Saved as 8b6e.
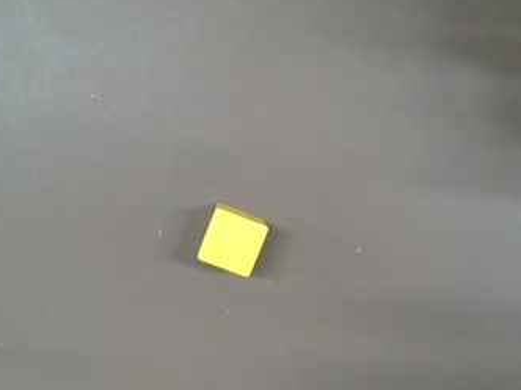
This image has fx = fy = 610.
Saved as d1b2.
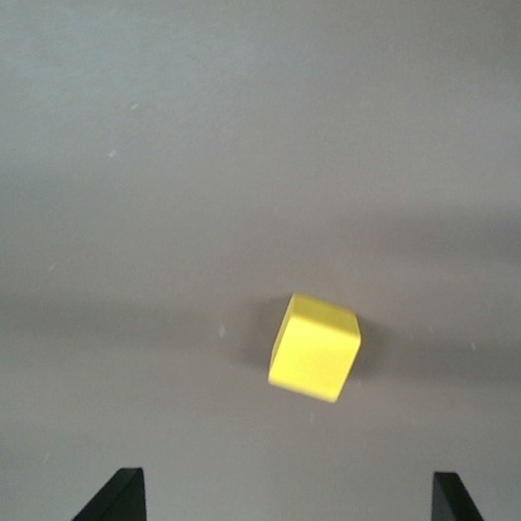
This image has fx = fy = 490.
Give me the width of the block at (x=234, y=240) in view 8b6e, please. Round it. ~5 centimeters
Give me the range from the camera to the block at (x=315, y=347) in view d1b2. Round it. ~33 centimeters
